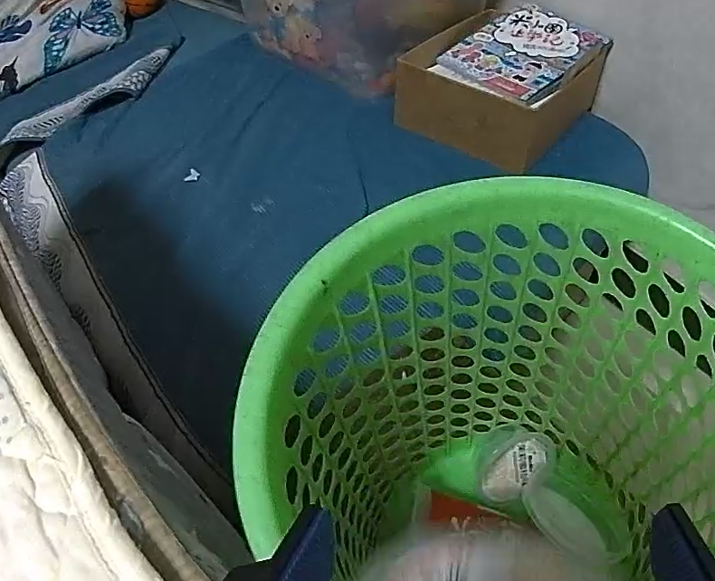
Which one is deeper in the image, the surface at x=138, y=355 or the surface at x=246, y=99? Answer in a sentence.
Of the surface at x=246, y=99 and the surface at x=138, y=355, the one with the larger depth is the surface at x=246, y=99.
The surface at x=641, y=10 — depth? Tell me briefly.
The camera depth at the surface at x=641, y=10 is 25.8 in.
How far back from the lens is the surface at x=529, y=319? Answer in a sentence.
From the viewpoint of this photo, the surface at x=529, y=319 is 12.8 in away.
For the surface at x=644, y=154 and the surface at x=323, y=427, whose distance to the camera is larger? Answer in a sentence.
Of the surface at x=644, y=154 and the surface at x=323, y=427, the more distant from the viewpoint is the surface at x=644, y=154.
Where along the depth axis is the surface at x=204, y=441, counting from the camera? Answer in a sentence.
By my estimate, the surface at x=204, y=441 is 19.7 in from the camera.
